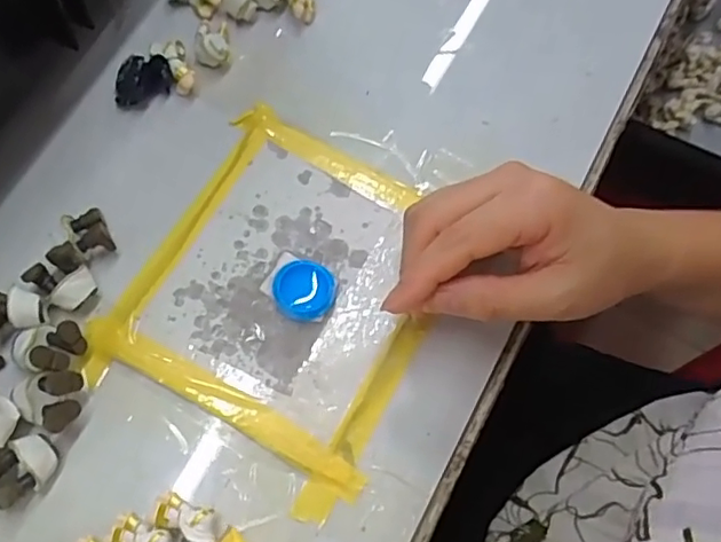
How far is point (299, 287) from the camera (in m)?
0.31
